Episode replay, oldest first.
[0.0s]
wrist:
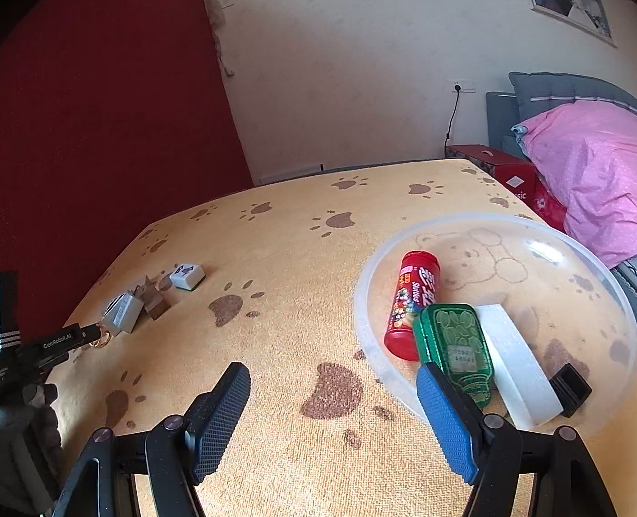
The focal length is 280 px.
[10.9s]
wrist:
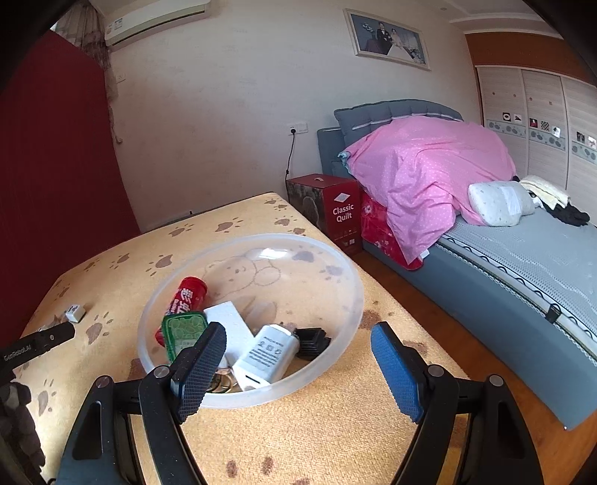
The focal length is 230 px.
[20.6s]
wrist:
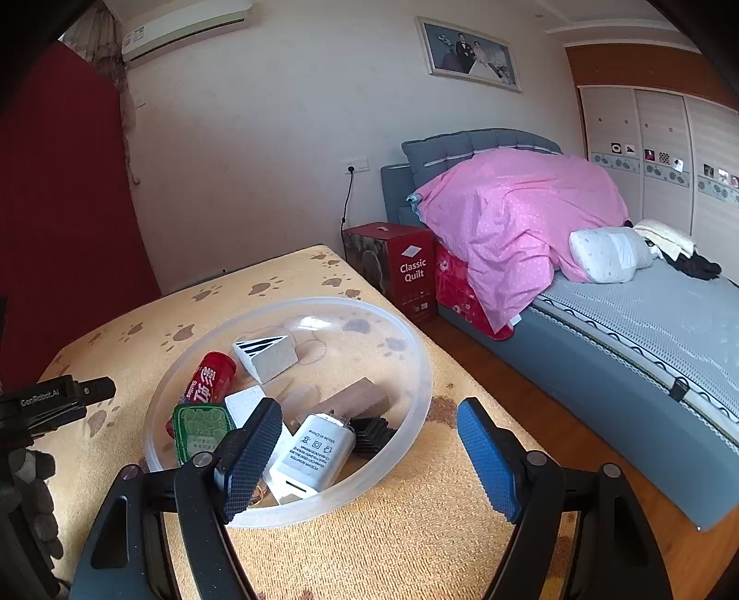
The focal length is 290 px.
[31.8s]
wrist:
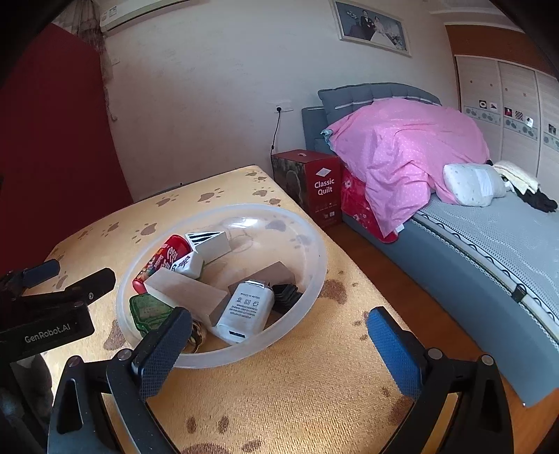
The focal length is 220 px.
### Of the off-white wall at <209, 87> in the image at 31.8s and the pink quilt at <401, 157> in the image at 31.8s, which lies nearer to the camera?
The pink quilt is nearer the lens.

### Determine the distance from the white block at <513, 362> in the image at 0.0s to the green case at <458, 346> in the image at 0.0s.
My estimate is 3.8cm.

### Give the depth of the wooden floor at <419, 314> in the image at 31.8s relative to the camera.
Its depth is about 84.0cm.

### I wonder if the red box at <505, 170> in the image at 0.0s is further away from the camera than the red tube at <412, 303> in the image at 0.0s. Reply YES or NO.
YES

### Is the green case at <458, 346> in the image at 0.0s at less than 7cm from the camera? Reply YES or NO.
NO

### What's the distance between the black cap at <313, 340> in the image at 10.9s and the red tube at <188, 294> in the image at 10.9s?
Somewhere around 14.7cm.

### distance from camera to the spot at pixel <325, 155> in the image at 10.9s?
167.9cm.

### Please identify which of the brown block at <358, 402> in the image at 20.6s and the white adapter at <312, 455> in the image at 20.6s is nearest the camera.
It's the white adapter.

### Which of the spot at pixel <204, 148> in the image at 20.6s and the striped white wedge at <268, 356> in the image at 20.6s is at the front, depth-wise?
the striped white wedge at <268, 356> in the image at 20.6s

